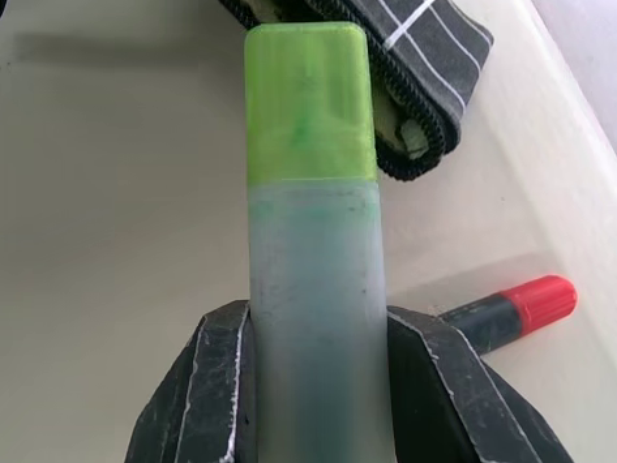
Compared with the spot at 450,265, is the spot at 317,360 closer to the camera? Yes or no?
Answer: yes
Give the depth of the spot at 369,260 relative to the camera. A rough figure will do.
Answer: 9 cm
Need to know the nearer one: the spot at 600,380 or the spot at 215,331.
Answer: the spot at 215,331
How far away does the spot at 560,296 sit from the point where this was shot? A rough figure will do.
Answer: 19 cm
Depth of the spot at 484,161 from the viewer? A rough figure will do.
Answer: 21 cm
